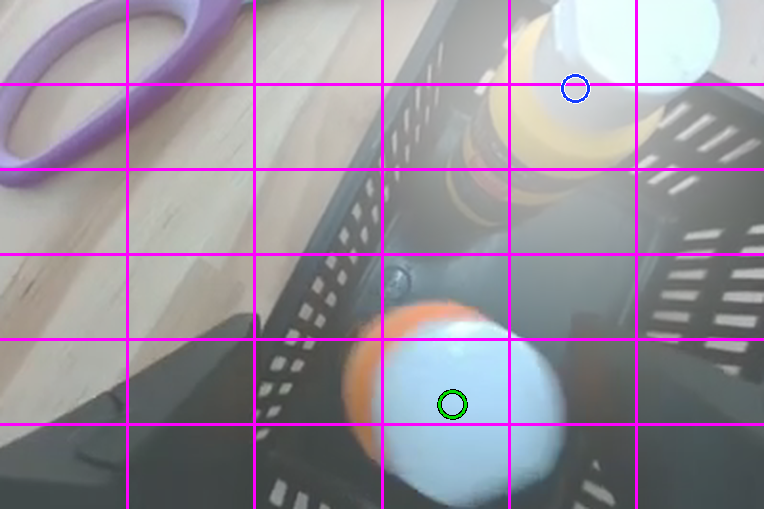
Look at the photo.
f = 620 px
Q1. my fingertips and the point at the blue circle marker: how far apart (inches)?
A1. 2.0 in.

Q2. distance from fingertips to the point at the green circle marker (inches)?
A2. 0.9 in.

